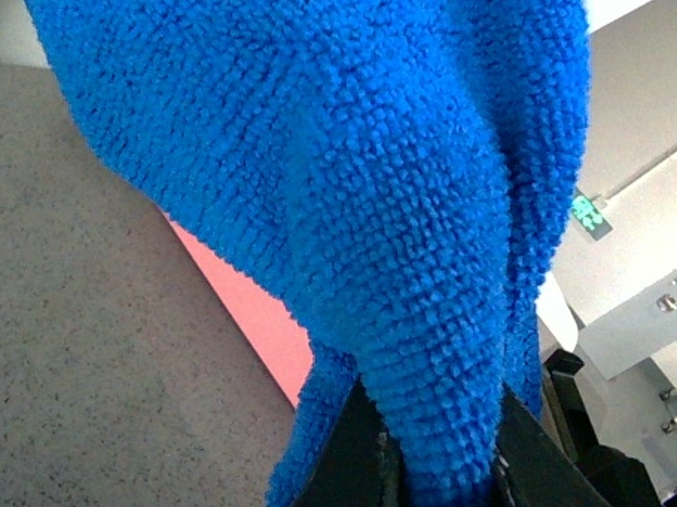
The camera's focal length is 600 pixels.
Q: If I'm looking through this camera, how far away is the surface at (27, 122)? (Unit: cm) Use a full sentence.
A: From the lens, the surface at (27, 122) is about 50.1cm away.
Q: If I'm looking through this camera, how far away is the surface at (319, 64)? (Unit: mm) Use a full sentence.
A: The z-distance from the camera to the surface at (319, 64) is 80mm.
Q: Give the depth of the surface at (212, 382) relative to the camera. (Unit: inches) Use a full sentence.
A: The surface at (212, 382) appears at a camera distance of 18.0in.
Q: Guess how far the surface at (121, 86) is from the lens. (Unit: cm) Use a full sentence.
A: The surface at (121, 86) appears at a camera distance of 9.6cm.
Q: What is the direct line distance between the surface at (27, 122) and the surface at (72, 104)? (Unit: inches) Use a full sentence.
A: The distance separating the surface at (27, 122) and the surface at (72, 104) is roughly 18.1in.
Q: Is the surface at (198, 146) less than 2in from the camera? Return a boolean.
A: false
